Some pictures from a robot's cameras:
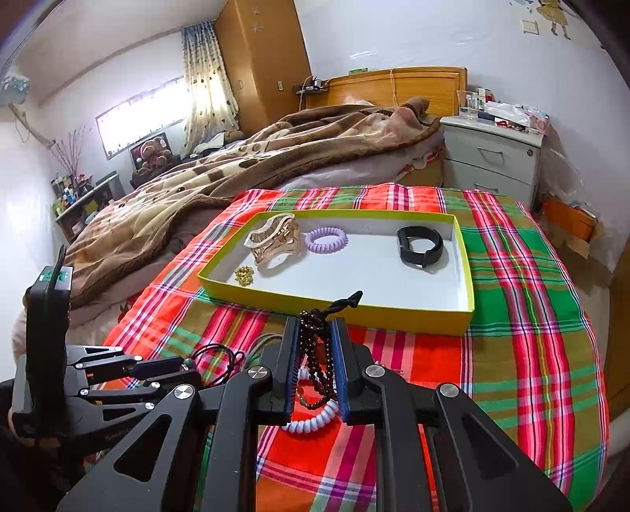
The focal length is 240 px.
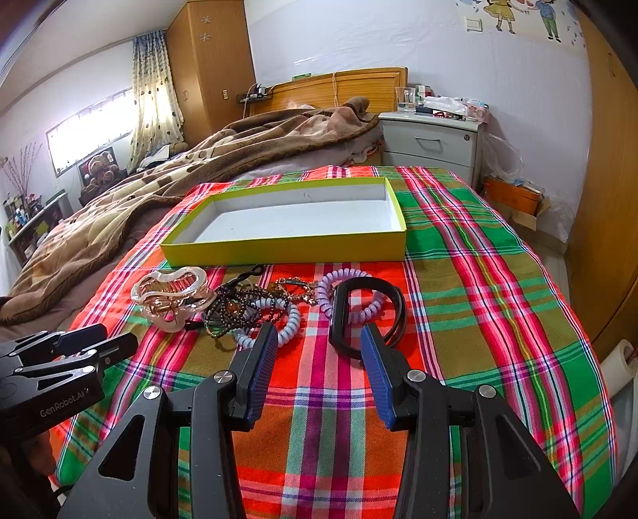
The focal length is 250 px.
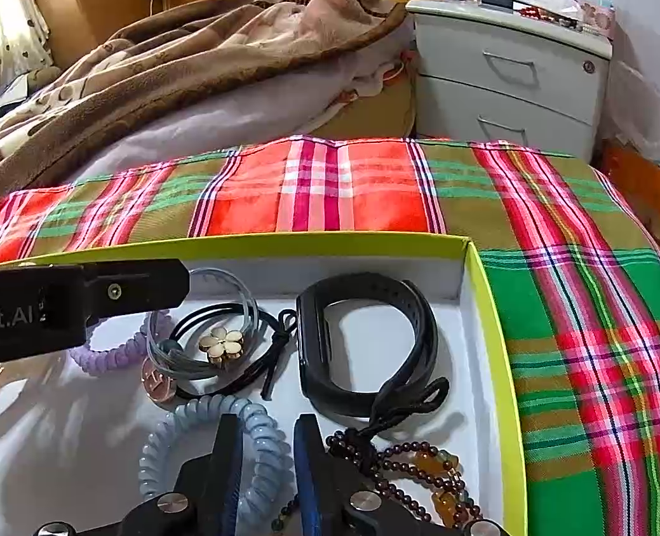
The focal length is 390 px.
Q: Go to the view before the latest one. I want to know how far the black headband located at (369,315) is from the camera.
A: around 18.0 cm
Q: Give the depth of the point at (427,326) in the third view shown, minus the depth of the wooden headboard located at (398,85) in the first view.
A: -93.7 cm
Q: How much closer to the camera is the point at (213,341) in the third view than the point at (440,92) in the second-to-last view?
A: 79.4 cm
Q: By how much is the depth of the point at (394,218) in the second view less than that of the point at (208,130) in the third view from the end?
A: 186.5 cm
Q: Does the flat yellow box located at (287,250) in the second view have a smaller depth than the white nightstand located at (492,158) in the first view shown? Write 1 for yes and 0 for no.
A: 1
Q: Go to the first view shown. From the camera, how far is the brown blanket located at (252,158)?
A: around 89.1 cm
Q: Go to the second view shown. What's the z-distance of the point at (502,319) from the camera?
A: around 15.6 cm
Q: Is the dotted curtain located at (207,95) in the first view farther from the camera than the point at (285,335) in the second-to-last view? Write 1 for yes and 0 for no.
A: 1
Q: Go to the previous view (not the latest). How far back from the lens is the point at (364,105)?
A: around 95.8 cm
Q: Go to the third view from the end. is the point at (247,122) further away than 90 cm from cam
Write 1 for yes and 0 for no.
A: 1
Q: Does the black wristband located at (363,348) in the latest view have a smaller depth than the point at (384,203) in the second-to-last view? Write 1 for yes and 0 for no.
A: 1
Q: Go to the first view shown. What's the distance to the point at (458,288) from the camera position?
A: around 20.3 cm
